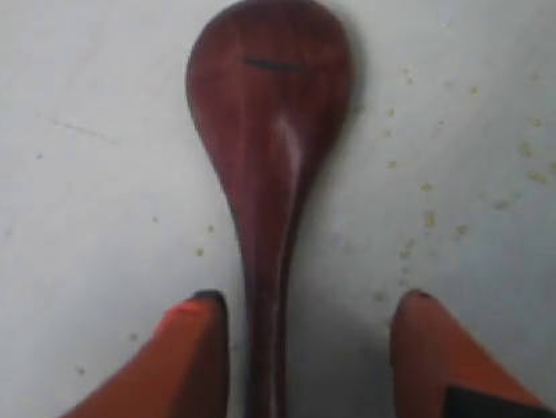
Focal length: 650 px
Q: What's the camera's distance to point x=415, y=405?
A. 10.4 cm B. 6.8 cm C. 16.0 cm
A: A
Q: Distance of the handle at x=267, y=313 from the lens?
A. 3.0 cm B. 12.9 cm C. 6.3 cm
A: B
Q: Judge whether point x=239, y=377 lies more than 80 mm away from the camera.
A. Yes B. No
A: A
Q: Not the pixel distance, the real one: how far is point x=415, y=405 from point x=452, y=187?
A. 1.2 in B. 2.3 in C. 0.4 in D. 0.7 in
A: B
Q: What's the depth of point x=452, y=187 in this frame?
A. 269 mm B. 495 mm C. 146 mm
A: C
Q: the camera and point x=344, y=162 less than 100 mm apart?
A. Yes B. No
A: B
